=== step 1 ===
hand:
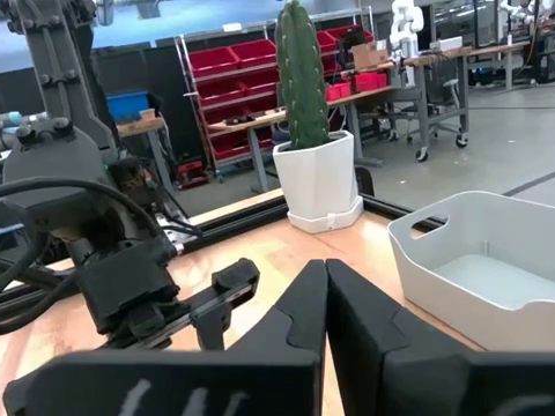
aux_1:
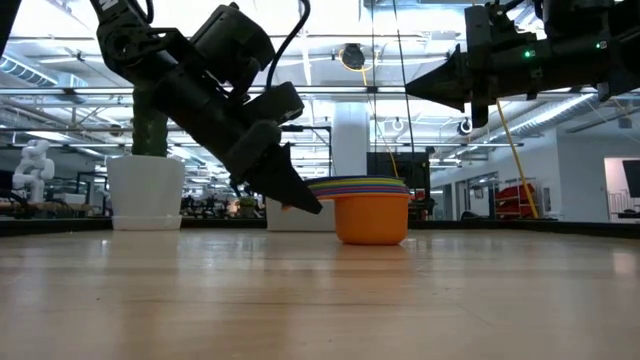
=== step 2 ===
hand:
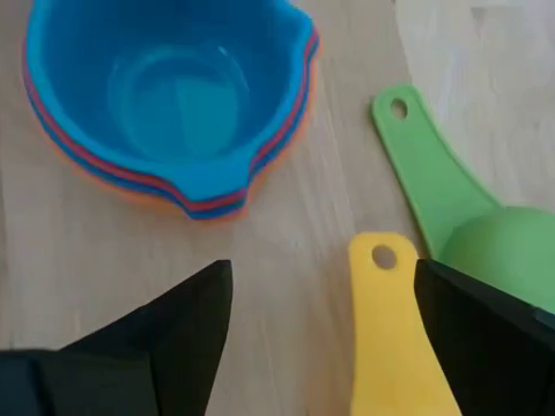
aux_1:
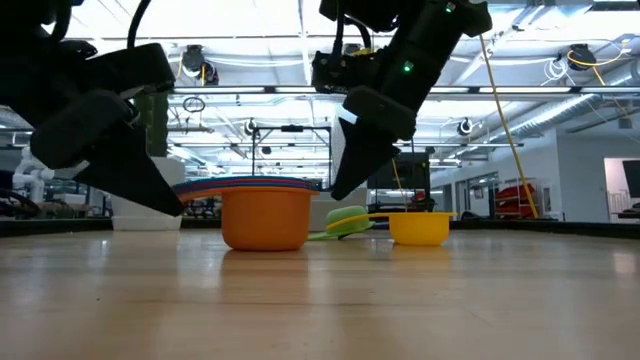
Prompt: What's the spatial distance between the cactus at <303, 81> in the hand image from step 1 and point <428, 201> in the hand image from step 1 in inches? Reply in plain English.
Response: The real-world distance between the cactus at <303, 81> in the hand image from step 1 and point <428, 201> in the hand image from step 1 is approximately 93.0 inches.

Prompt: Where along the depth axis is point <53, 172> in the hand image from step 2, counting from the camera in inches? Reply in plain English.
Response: In camera coordinates, point <53, 172> in the hand image from step 2 has a depth of 5.8 inches.

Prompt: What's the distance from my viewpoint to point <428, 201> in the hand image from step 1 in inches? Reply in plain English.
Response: From where the picture was taken, point <428, 201> in the hand image from step 1 is about 104.9 inches away.

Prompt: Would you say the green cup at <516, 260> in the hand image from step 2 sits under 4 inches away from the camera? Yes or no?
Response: no

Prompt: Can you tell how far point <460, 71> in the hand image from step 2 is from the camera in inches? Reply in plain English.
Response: From the lens, point <460, 71> in the hand image from step 2 is about 7.4 inches away.

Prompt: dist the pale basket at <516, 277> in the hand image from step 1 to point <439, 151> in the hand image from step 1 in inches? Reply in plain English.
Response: The real-world distance between the pale basket at <516, 277> in the hand image from step 1 and point <439, 151> in the hand image from step 1 is approximately 143.3 inches.

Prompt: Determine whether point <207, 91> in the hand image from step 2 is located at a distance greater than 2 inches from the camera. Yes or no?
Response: yes

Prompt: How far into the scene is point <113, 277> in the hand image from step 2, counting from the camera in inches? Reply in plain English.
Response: Point <113, 277> in the hand image from step 2 lies at roughly 5.6 inches from the camera.

